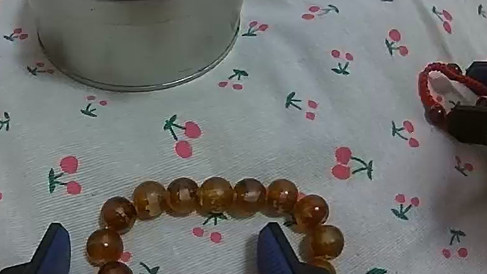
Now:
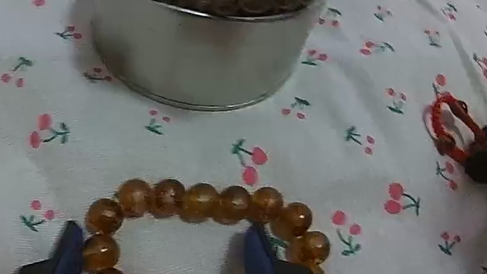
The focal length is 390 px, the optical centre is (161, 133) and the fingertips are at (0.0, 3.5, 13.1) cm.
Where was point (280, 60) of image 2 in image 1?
[212, 34]
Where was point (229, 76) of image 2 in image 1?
[159, 56]
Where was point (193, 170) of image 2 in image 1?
[127, 148]
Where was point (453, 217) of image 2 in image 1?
[412, 179]
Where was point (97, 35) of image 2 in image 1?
[40, 32]
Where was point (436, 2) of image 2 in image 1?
out of view
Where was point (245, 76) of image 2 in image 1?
[176, 54]
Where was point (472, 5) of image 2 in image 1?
out of view
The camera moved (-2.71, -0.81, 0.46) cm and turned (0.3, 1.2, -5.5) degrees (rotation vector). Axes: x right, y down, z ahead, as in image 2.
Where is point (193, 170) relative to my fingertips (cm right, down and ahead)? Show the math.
Same point in image 1: (127, 148)
Lens distortion: small
With the camera's turn undone = (127, 148) rotated by (-0.3, -1.2, 5.5) degrees = (117, 146)
Shift in x = 117 - 193 = -76 px
Pixels from centre = 117 - 161 = -44 px
Depth = (focal length × move right - pixels from centre × move ahead) / shift = (390 × (-2.71) - (-44) × 0.46) / (-76) = (-1056.9 - (-20.24)) / (-76) = -1036.66 / (-76) = 13.6 cm
Right of the camera = (x - centre x) × depth / focal length = (193 - 161) × 13.6 / 390 = 1.1 cm
Down from the camera = (y - centre y) × depth / focal length = (170 - 133) × 13.6 / 390 = 1.3 cm
Offset = (right, down, depth) - fingertips = (1.1, 1.3, 13.6) - (0.0, 3.5, 13.1) = (1.1, -2.2, 0.5) cm
Between the fingers? no
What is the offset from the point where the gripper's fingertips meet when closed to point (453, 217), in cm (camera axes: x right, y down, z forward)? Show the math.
Same point in image 1: (412, 179)
Lens distortion: too large to triangulate
Depth by eye ≈ 12.4 cm
Right of the camera ≈ 12.0 cm
Down from the camera ≈ 3.4 cm
Offset = (right, down, depth) - fingertips = (12.0, 3.4, 12.4) - (0.0, 3.5, 13.1) = (12.0, -0.1, -0.7) cm
Between the fingers? no
